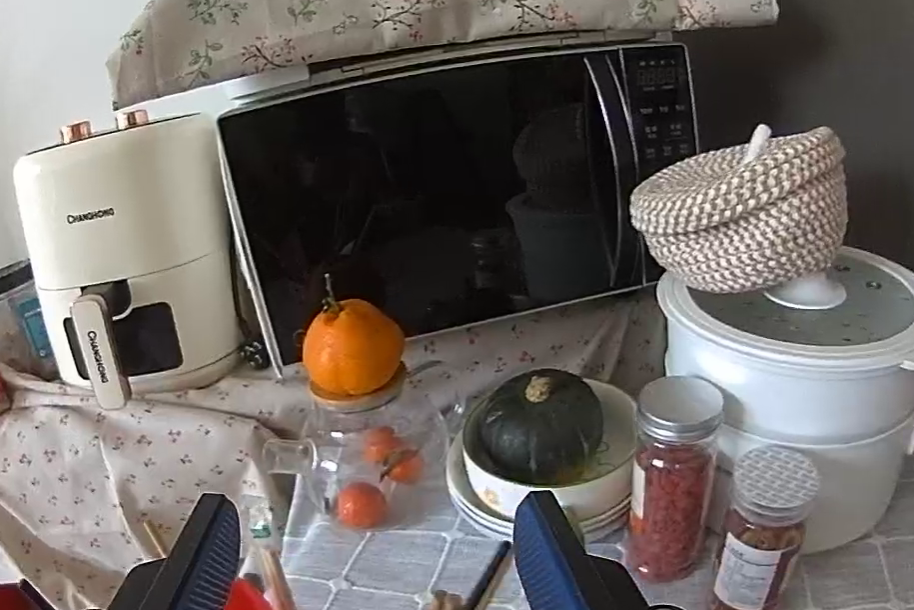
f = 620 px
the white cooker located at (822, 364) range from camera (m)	0.294
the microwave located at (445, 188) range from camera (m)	0.528
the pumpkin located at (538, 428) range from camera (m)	0.445
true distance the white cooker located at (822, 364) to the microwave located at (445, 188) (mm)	344
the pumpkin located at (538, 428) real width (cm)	9.6
